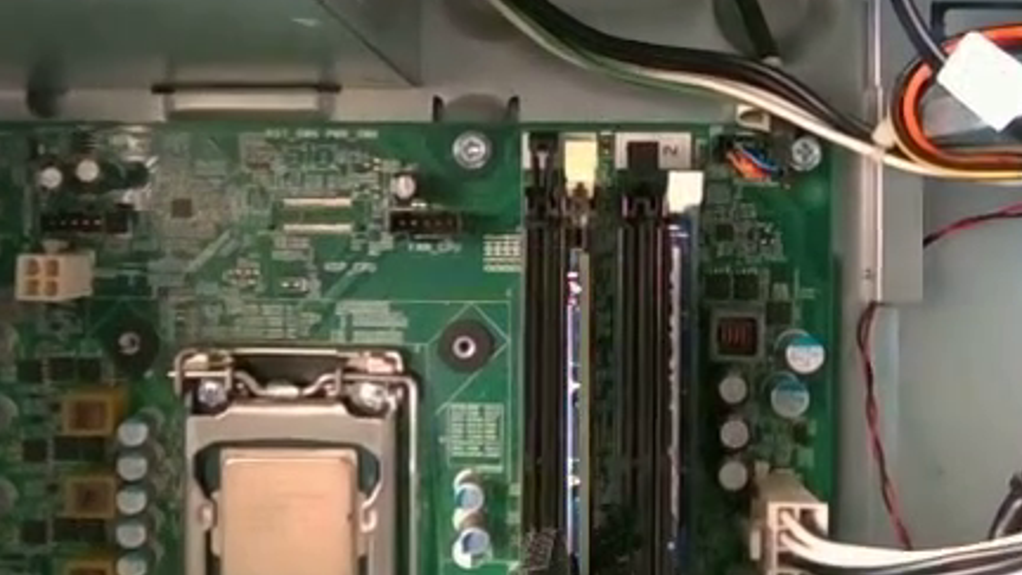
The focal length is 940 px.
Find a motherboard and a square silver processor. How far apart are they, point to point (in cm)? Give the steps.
Motherboard: pixel (154, 410), depth ≈ 20.7 cm
Square silver processor: pixel (285, 540), depth ≈ 20.2 cm
Offset across the image ≈ 4.0 cm
Depth offset = 20.7 - 20.2 = 0.5 cm
Straight-line distance = sqrt(offset across the image^2 + depth offset^2) = sqrt(4.0^2 + 0.5^2) = 4.0 cm
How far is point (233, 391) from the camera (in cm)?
20.3
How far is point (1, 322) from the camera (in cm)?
20.4
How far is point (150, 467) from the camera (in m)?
0.205
